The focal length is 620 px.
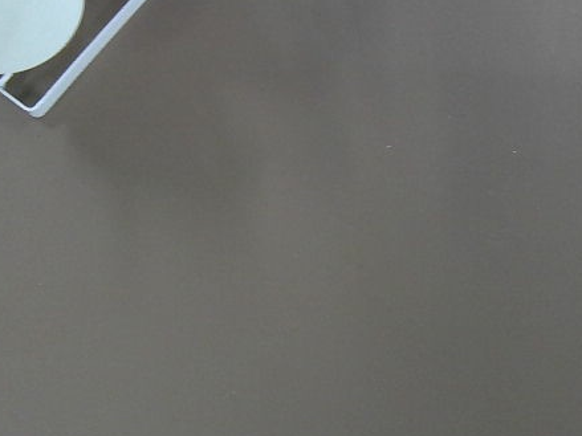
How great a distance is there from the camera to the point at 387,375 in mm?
366

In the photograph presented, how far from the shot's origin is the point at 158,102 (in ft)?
1.209

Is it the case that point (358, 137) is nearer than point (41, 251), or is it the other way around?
point (41, 251)

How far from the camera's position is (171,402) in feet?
1.154

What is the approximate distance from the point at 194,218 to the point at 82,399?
0.118 m

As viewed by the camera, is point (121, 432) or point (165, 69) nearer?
point (121, 432)

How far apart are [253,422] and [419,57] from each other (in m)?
0.244

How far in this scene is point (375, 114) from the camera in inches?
15.05

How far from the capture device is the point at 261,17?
1.250ft

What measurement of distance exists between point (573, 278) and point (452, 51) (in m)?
0.163

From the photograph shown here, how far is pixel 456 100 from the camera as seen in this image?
389 millimetres

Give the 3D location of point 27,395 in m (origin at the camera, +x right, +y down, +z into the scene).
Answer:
(-0.145, 0.098, 0.344)

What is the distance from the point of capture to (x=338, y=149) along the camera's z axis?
0.378 m

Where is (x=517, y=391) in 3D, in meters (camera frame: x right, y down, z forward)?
(0.137, 0.105, 0.374)

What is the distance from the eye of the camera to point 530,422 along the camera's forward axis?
373mm

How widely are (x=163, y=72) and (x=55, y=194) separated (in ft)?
0.314

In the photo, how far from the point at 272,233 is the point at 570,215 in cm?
19.0

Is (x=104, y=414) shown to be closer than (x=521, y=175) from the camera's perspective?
Yes

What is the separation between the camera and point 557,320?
1.252 ft

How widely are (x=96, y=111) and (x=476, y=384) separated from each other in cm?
27.9

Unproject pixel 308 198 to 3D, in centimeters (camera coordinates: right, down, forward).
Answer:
(1.0, -1.2, 37.2)
